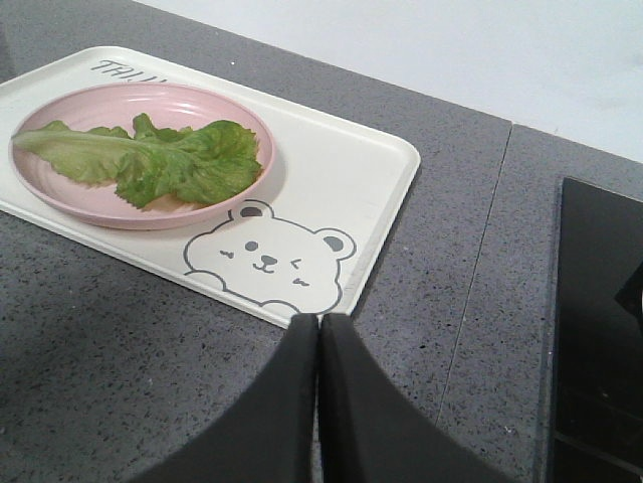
nearer the camera, the spot at pixel column 337, row 337 or the spot at pixel column 395, row 157 - the spot at pixel column 337, row 337
farther object (the spot at pixel column 15, row 258 | the spot at pixel column 147, row 406) - the spot at pixel column 15, row 258
the spot at pixel column 134, row 467 range from camera - 23.8 cm
distance camera to the spot at pixel column 411, row 98 - 61.5 cm
